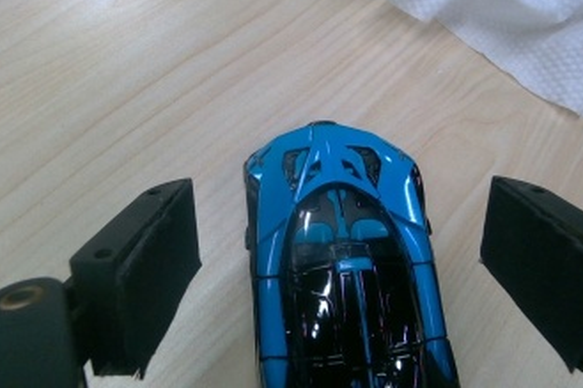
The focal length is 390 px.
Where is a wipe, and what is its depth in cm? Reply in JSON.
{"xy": [557, 20], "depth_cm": 19.2}
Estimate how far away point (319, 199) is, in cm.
14.0
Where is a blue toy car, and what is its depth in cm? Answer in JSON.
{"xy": [348, 314], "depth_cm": 12.0}
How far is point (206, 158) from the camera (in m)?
0.166
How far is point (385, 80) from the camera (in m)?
0.191
